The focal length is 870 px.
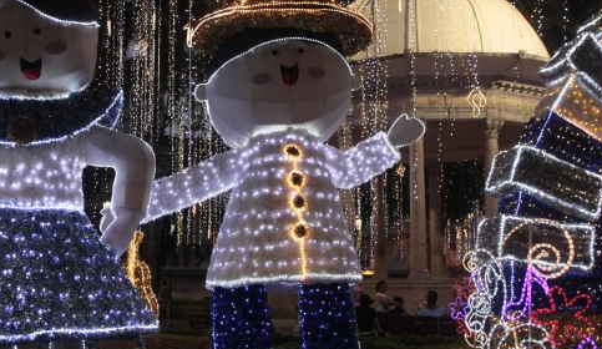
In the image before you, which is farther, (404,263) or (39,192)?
(404,263)

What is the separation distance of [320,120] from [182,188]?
1.26 m

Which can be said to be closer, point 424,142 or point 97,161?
point 97,161

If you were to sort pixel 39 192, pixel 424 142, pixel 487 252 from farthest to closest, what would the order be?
pixel 424 142
pixel 487 252
pixel 39 192

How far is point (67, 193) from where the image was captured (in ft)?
20.3

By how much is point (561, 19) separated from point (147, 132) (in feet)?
35.2

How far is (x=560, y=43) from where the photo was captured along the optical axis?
23.8 metres

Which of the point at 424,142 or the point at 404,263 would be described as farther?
the point at 404,263

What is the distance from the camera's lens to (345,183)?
7414mm

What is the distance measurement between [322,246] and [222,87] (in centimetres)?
152

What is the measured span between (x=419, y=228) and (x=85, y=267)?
44.3 ft

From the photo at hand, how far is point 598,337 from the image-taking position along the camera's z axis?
7278mm

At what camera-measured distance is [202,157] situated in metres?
23.7

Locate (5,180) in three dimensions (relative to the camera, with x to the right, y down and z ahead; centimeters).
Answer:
(-207, 4, 603)

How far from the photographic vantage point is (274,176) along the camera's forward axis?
6806 mm

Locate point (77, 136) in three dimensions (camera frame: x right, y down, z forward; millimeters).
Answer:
(-1628, -278, 6290)

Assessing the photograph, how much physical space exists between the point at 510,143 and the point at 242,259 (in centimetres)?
1670

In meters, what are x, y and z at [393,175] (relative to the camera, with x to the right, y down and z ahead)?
(3.22, 0.02, 30.51)

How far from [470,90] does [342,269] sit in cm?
1279

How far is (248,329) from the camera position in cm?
667

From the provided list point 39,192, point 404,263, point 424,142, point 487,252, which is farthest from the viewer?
point 404,263

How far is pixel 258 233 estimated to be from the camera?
6.63 metres

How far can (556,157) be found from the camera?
7.14m
